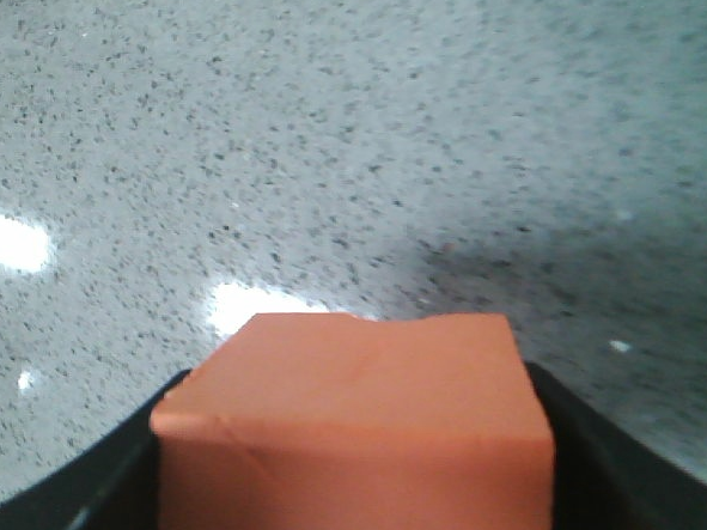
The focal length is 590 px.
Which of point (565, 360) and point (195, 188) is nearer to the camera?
point (565, 360)

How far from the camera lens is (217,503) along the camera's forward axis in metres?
0.071

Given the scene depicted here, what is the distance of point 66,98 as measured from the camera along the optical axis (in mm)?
239

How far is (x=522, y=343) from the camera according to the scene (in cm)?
18.9

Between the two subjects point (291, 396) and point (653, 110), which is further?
point (653, 110)

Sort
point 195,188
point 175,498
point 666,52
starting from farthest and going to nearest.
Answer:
point 195,188, point 666,52, point 175,498

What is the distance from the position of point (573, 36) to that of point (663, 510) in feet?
0.503

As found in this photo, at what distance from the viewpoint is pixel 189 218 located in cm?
22.4

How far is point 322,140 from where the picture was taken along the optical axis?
206 mm

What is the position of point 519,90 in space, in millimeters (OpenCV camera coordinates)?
(53, -55, 186)

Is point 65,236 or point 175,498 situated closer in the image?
point 175,498

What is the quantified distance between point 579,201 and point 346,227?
0.250ft

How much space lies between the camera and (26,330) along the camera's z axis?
251 mm

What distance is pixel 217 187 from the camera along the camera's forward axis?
0.220 meters

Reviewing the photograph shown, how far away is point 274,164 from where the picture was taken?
21.3cm

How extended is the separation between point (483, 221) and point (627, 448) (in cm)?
11.8

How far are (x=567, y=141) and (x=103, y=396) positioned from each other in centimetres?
19.9

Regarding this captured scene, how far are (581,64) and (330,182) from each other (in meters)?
0.088

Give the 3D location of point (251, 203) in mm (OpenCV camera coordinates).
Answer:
(-37, -22, 216)

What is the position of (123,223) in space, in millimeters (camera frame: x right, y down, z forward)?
(-91, -17, 234)

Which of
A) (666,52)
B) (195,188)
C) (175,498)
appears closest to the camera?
(175,498)

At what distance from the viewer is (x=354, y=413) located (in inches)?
3.26

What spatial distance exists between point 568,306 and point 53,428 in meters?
0.210
